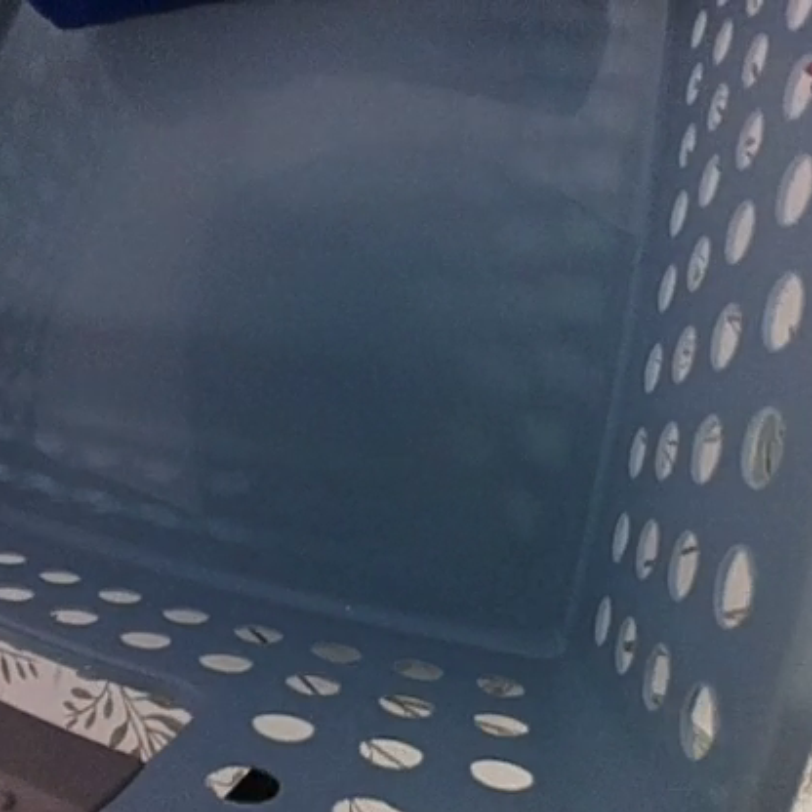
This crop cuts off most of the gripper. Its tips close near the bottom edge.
the blue basket at (379, 381) left-right offset relative to the gripper = 0.020 meters to the left
Wrist camera up/down from the gripper axis toward the blue basket at (379, 381) = Up
